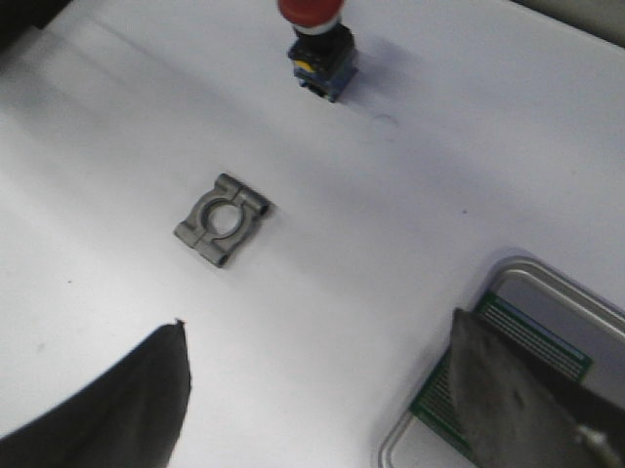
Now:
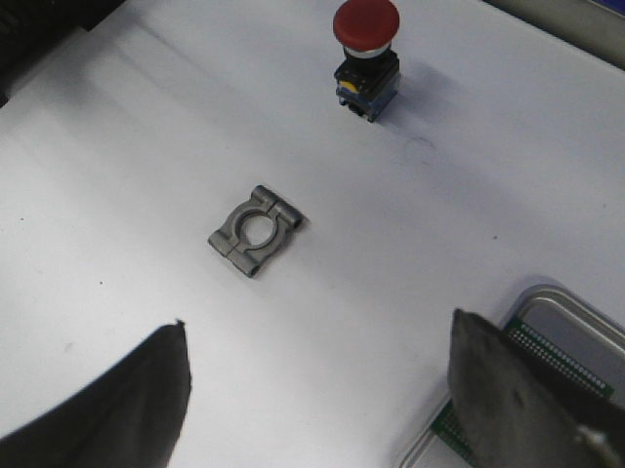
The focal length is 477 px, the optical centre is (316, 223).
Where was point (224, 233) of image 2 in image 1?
[189, 224]
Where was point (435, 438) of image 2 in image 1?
[414, 420]
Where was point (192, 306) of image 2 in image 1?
[164, 300]
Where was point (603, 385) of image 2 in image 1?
[581, 357]
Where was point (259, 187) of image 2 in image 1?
[222, 176]
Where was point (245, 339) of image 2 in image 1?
[217, 333]
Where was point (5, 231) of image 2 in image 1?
out of view
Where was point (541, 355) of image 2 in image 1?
[517, 329]
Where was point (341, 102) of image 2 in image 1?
[301, 84]
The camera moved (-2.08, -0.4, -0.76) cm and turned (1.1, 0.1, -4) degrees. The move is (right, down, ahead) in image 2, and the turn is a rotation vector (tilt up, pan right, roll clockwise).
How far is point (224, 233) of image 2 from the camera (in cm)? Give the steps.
Same point in image 1: (189, 224)
Lens distortion: small
Corrected for the turn = (189, 224) rotated by (-1.1, -0.1, 4) degrees = (188, 224)
Parallax in x = 188 − 224 = -36 px
Pixels from centre = 188 − 316 = -128 px
Depth = (focal length × move right − pixels from centre × move ahead) / parallax = (477 × (-2.08) − (-128) × (-0.76)) / (-36) = (-992.16 − 97.28) / (-36) = -1089.44 / (-36) = 30.3 cm
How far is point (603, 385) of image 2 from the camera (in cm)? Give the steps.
Same point in image 1: (581, 357)
Lens distortion: small
Corrected for the turn = (581, 357) rotated by (-1.1, -0.1, 4) degrees = (571, 385)
Parallax in x = 571 − 603 = -32 px
Pixels from centre = 571 − 316 = 255 px
Depth = (focal length × move right − pixels from centre × move ahead) / parallax = (477 × (-2.08) − 255 × (-0.76)) / (-32) = (-992.16 − (-193.8)) / (-32) = -798.36 / (-32) = 24.9 cm
